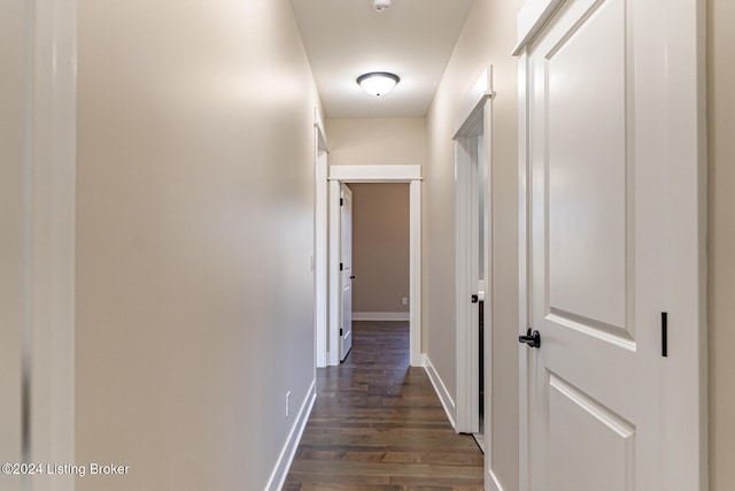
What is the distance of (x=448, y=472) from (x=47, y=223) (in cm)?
221

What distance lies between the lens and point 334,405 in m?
3.03

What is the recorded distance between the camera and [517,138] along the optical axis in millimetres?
1620

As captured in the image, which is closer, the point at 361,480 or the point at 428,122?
the point at 361,480

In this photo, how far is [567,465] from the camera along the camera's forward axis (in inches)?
48.4

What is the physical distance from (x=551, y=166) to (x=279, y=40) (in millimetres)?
1516

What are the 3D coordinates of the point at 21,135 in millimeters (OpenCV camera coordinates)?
(-445, -142, 517)

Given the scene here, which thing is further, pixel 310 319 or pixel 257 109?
pixel 310 319

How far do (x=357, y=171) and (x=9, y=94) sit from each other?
3694mm

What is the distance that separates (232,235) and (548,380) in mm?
1184

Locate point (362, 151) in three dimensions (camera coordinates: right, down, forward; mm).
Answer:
(-54, -979, 4184)

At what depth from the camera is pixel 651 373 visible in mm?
887

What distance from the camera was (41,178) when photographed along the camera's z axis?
0.54 metres

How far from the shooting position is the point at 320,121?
359cm

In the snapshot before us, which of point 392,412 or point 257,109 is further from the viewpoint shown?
point 392,412

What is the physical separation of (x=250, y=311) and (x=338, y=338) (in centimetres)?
264

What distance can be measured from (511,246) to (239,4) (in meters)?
1.40

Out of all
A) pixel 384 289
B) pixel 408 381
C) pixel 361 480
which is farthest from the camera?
pixel 384 289

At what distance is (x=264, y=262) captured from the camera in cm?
175

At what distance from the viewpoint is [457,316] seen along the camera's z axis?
8.97 ft

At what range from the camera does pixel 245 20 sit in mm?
1504

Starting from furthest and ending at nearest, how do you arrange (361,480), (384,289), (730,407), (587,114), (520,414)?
1. (384,289)
2. (361,480)
3. (520,414)
4. (587,114)
5. (730,407)

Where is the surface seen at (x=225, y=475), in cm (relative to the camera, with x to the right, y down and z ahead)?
(-46, 74, 130)
